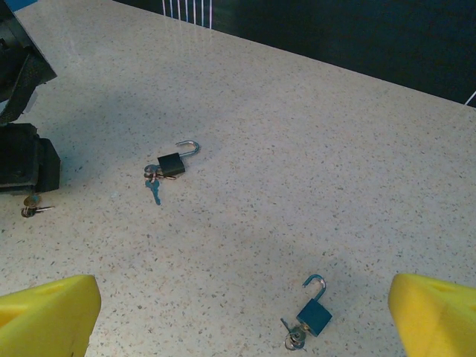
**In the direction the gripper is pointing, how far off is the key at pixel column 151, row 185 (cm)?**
approximately 25.1cm

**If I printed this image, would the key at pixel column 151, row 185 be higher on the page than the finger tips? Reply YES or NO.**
YES

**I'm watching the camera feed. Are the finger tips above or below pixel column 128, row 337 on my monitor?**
above

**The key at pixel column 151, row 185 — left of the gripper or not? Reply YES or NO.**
YES

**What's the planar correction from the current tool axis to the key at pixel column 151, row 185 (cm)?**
11.1cm left, 9.1cm down

